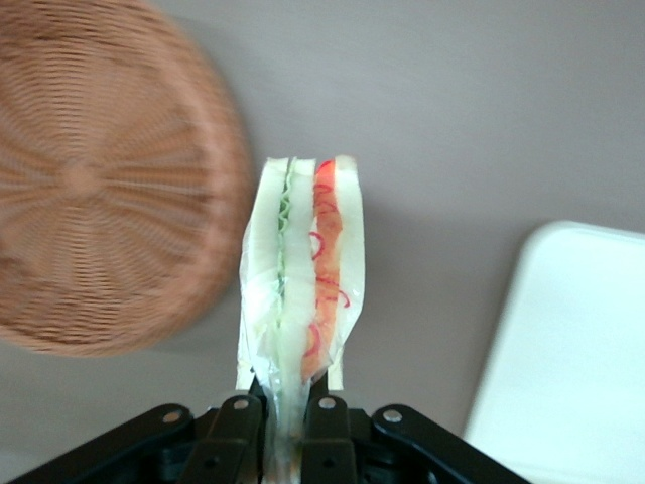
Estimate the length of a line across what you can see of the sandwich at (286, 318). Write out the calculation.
Actual size ≈ 4.2 cm
Edges: (241, 317), (356, 321)
Apparent size = √((356 − 241)² + (321 − 317)²) = 115 px
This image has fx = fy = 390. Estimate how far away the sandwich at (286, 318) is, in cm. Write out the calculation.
Depth = focal length × actual size / apparent size = 390 × 4.2 / 115 = 14.2 cm
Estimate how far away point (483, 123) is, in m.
0.315
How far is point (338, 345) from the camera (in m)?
0.137
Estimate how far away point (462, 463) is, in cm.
9.0
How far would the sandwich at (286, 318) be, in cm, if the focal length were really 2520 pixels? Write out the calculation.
Depth = focal length × actual size / apparent size = 2520 × 4.2 / 115 = 92.0 cm
